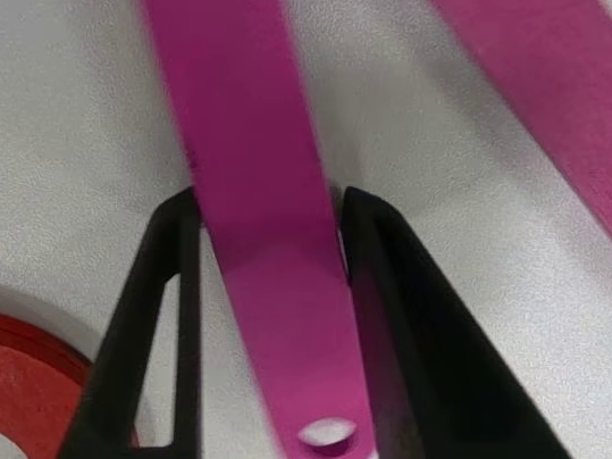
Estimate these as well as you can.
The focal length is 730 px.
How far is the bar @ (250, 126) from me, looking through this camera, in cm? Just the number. 10.8
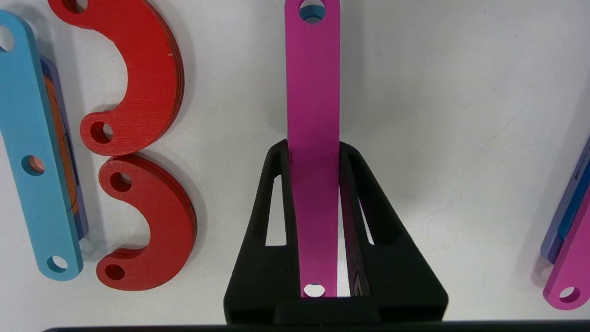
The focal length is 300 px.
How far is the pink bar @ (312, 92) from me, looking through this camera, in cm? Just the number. 10.5
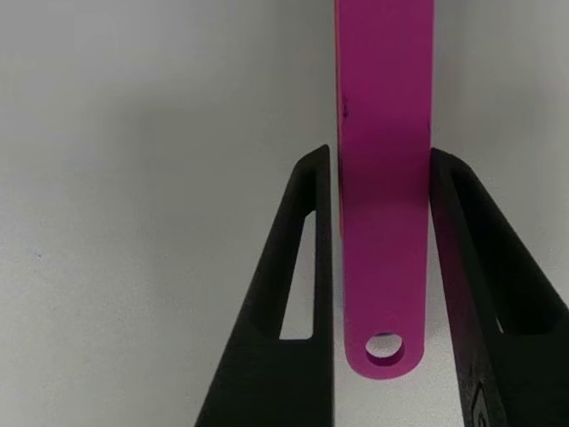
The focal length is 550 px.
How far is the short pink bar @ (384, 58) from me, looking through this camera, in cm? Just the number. 10.5
